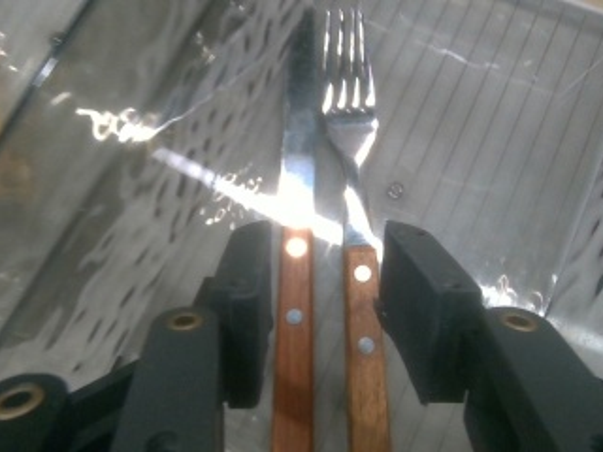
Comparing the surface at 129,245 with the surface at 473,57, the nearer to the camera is the surface at 129,245.
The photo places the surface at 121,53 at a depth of 0.139 m.
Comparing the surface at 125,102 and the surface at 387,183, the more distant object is the surface at 387,183.
